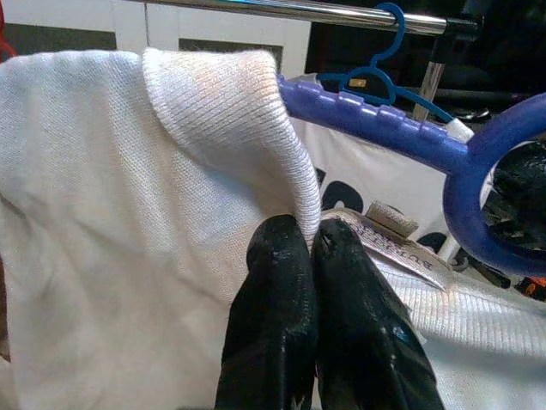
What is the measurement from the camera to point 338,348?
6.3cm

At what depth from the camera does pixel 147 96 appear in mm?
90

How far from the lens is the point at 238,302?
0.224 ft

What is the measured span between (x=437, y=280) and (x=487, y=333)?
0.02 meters

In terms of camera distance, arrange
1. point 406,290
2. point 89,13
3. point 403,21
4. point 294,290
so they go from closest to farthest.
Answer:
point 294,290
point 406,290
point 403,21
point 89,13

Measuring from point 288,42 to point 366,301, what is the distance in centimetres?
81.8

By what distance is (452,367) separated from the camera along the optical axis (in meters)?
0.11

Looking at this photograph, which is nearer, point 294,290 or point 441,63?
point 294,290

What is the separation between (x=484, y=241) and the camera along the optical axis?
9.1 centimetres

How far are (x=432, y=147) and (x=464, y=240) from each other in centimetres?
3.1

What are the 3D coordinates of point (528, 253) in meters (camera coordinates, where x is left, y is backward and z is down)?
(-0.069, -0.093, 0.013)

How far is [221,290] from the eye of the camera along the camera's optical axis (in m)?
0.12

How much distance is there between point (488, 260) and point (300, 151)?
0.06m

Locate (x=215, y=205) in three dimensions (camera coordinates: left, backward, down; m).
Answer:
(0.017, -0.105, 0.000)

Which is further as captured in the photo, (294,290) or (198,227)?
(198,227)

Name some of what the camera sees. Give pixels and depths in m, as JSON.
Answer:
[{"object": "white shirt", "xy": [110, 214], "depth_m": 0.127}]

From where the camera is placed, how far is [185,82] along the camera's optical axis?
0.267ft

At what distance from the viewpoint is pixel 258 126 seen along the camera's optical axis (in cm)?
7.6
